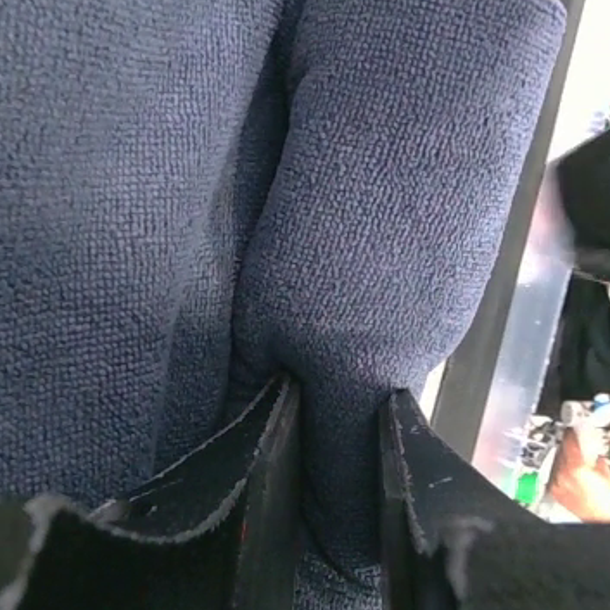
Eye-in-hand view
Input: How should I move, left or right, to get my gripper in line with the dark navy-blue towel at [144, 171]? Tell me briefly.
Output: Looks like left.
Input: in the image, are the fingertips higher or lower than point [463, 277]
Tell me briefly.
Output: The fingertips are lower in the image.
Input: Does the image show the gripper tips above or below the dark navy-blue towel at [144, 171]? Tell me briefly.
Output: The gripper tips appear below the dark navy-blue towel at [144, 171] in the image.
